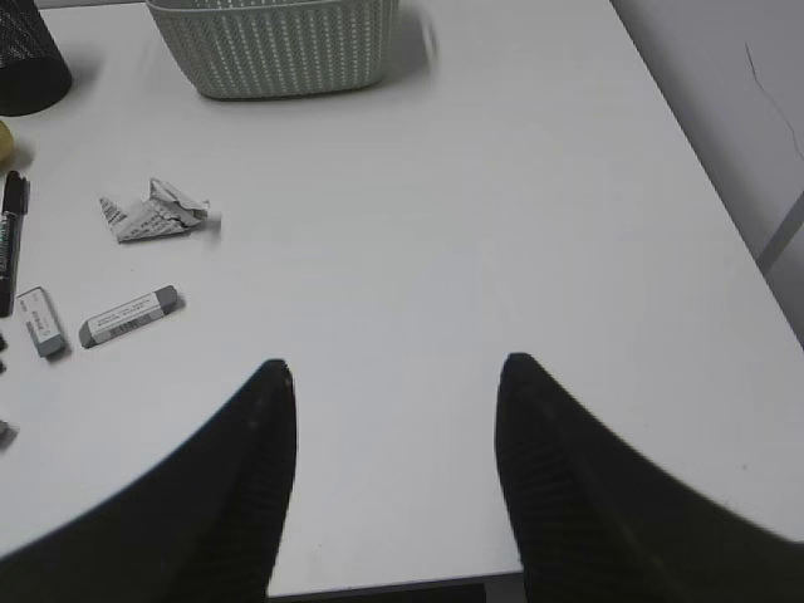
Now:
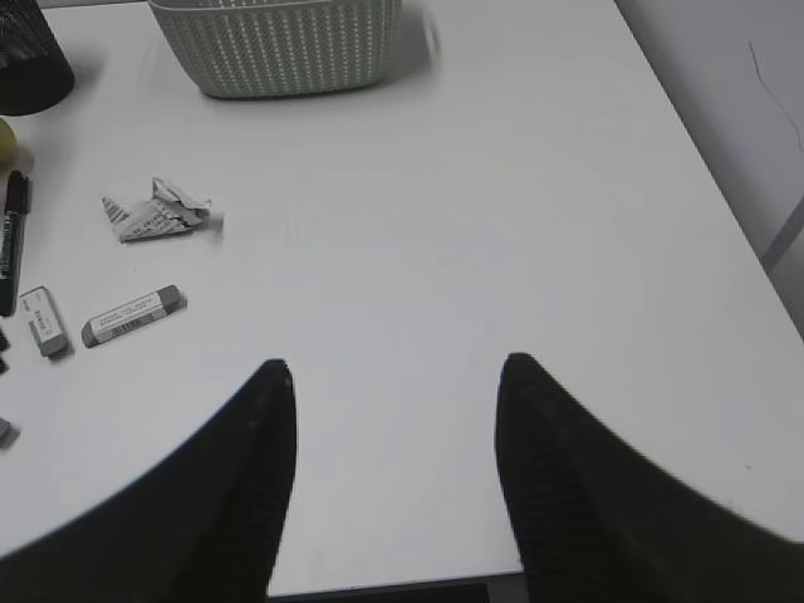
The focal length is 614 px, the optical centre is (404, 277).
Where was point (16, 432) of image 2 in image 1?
[14, 433]
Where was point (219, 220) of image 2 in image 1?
[216, 221]
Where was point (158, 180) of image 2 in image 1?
[156, 180]
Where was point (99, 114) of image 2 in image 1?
[97, 115]
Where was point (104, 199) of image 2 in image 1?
[102, 199]
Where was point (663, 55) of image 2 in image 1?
[660, 57]
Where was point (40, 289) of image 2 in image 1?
[38, 290]
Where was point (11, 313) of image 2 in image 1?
[9, 314]
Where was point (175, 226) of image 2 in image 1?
[172, 227]
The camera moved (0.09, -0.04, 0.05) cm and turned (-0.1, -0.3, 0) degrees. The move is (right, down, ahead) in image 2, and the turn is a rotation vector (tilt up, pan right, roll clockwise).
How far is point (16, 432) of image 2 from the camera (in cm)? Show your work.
Match in image 1: (14, 433)
Lens distortion: small
With the camera's turn undone = (14, 433) rotated by (0.1, 0.3, 0) degrees = (19, 431)
Shift in x = 19 - 16 = 3 px, too small to triangulate
Depth by eye ≈ 35.4 cm
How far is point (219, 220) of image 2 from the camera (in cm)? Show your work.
Match in image 1: (216, 221)
Lens distortion: small
With the camera's turn undone = (216, 221) rotated by (0.1, 0.3, 0) degrees = (219, 220)
Shift in x = 219 - 219 = 0 px, too small to triangulate
Depth by eye ≈ 44.9 cm
